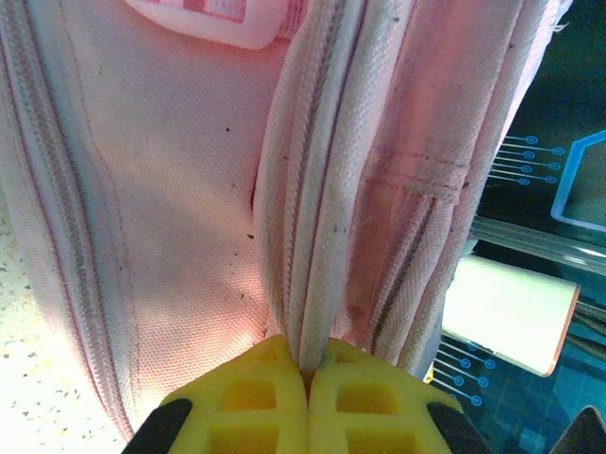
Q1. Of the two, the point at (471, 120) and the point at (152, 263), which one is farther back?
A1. The point at (152, 263) is the farther one.

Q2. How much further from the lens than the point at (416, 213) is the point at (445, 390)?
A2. About 61.9cm further away.

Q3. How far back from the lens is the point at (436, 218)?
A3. Around 8.9cm.

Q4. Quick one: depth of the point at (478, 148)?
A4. Roughly 8.6cm.

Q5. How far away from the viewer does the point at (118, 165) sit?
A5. Approximately 10.6cm.

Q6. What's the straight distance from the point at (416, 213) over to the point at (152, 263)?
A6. Estimated: 8.0cm.

